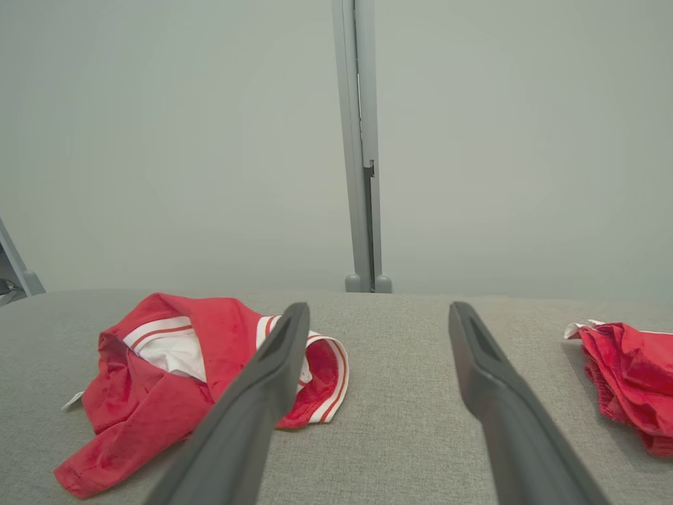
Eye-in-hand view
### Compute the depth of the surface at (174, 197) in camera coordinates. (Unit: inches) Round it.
34 in

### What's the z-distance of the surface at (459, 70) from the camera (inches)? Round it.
24 in

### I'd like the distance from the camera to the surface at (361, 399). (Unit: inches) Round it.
12 in

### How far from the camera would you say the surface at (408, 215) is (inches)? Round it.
29 in

